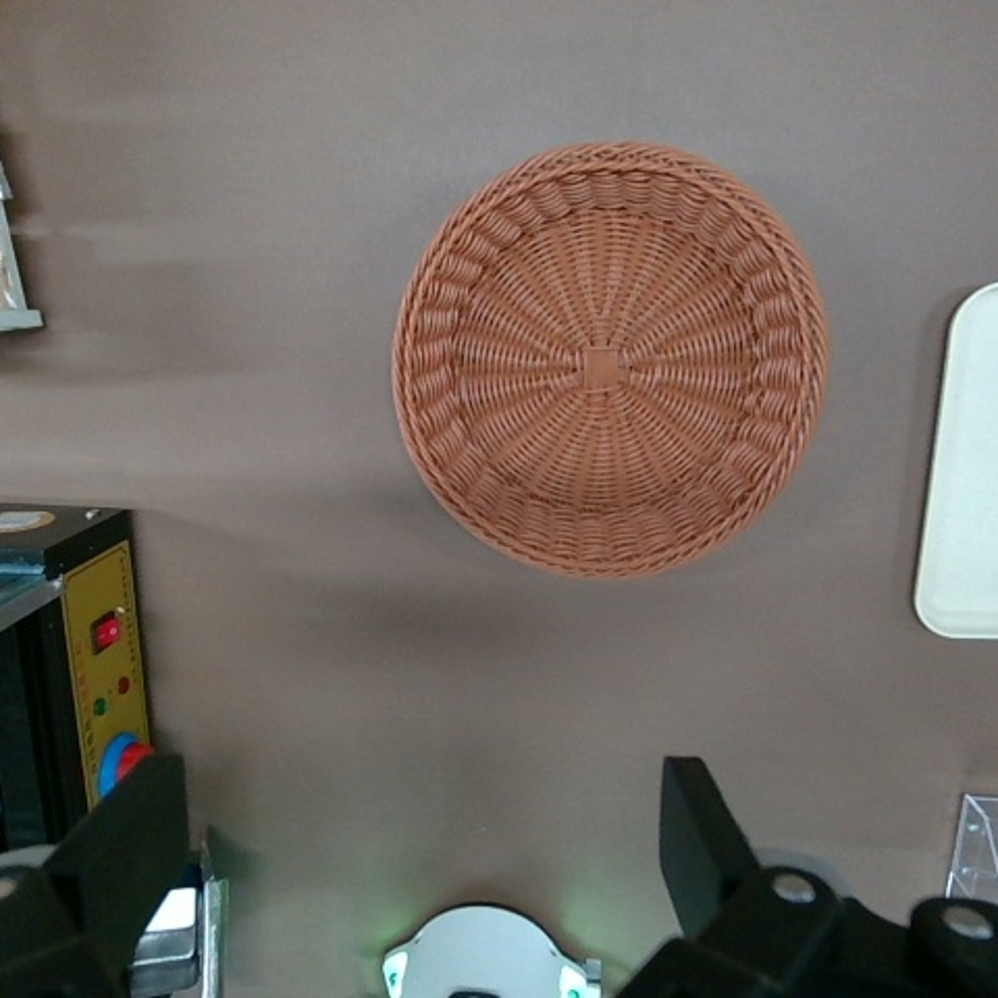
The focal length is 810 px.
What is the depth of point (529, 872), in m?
0.719
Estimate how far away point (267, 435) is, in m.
0.638
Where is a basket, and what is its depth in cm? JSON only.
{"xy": [612, 348], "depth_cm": 58.1}
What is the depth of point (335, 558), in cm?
65.9
